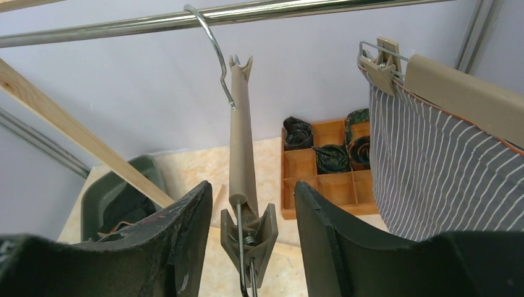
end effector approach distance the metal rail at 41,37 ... 132 millimetres
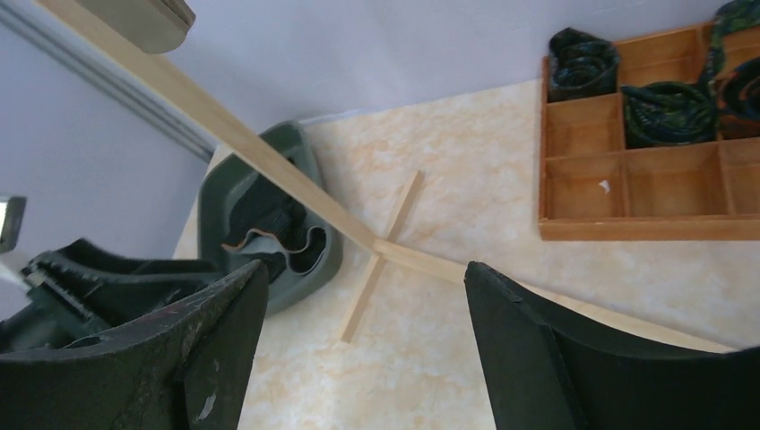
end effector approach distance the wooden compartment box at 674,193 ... 217 millimetres
